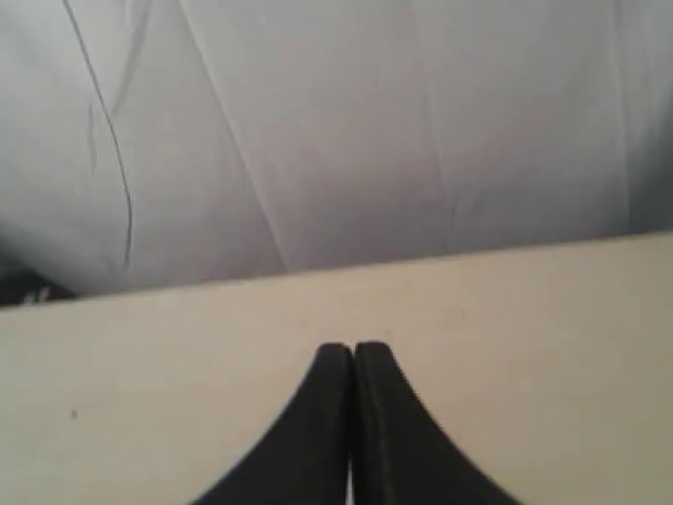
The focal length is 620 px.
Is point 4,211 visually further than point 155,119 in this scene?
Yes

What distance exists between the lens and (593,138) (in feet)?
2.29

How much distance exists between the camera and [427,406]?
54.5 centimetres

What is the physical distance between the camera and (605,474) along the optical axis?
1.531 ft

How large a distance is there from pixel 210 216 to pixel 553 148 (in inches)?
17.46

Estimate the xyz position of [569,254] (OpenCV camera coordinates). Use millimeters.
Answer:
(247, 2, 653)

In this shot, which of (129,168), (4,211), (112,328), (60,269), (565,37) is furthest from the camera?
(60,269)

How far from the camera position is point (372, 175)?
756 mm

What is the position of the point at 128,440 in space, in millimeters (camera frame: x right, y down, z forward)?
(-190, 172, 588)

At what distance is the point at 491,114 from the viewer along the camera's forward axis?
0.68m

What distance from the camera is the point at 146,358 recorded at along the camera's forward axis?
0.67m

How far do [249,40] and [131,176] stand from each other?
25.8cm

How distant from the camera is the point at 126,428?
599 millimetres

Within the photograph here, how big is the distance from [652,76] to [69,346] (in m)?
0.70

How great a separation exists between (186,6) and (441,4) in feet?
0.84

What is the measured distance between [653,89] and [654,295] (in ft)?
0.75

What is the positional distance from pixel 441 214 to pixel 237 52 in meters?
0.32

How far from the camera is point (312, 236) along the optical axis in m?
0.84

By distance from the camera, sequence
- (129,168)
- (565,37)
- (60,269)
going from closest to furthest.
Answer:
(565,37)
(129,168)
(60,269)

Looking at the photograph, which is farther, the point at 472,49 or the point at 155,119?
the point at 155,119

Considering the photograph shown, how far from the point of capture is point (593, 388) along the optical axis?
1.716 ft

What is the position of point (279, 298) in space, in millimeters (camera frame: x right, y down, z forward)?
(-64, 51, 696)

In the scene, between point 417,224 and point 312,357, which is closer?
point 312,357
